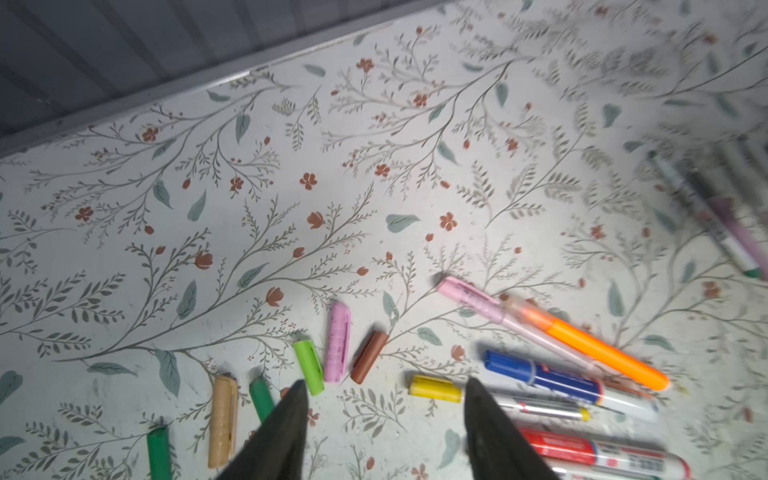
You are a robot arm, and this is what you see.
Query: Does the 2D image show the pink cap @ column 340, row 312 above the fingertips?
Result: yes
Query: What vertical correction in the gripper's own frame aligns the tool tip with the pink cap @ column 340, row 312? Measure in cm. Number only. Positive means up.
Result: -6.4
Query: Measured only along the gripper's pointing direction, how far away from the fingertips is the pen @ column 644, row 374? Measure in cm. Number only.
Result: 8.2
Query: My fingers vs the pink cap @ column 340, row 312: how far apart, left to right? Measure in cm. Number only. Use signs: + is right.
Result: -3.5
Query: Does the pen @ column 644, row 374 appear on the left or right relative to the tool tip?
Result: right
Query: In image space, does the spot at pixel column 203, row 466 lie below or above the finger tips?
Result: below
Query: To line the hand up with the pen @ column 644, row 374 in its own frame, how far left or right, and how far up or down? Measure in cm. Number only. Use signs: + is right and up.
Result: (20.7, -9.6)
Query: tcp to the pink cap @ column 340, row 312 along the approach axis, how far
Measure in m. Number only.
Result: 0.116
